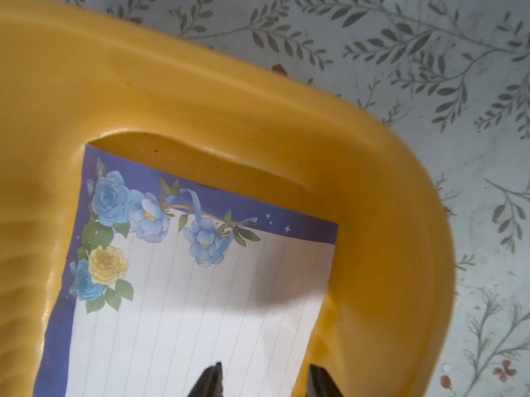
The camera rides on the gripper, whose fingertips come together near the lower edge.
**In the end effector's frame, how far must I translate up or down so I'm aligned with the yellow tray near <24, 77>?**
In gripper coordinates, the vertical correction needed to align with the yellow tray near <24, 77> is 90 millimeters up.

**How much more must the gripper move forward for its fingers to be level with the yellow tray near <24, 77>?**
The approach depth from the fingertips to the yellow tray near <24, 77> is about 34 millimeters.

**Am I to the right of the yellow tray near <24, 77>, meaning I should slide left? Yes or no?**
Yes.

